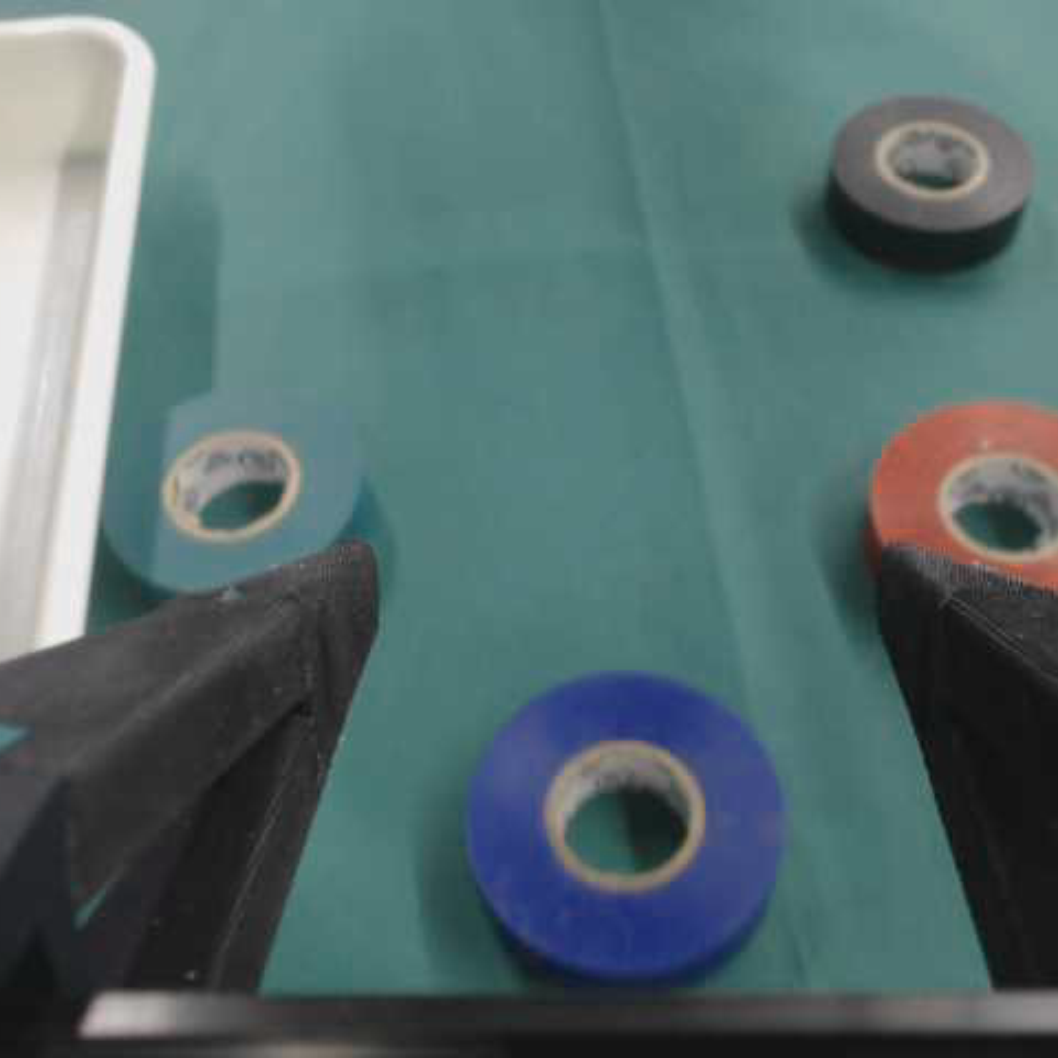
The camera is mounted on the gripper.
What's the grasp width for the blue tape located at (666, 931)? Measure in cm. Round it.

About 7 cm, judging by the image.

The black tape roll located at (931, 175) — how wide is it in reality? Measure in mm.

Roughly 62 mm.

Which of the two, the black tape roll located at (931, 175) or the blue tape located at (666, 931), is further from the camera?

I think the black tape roll.

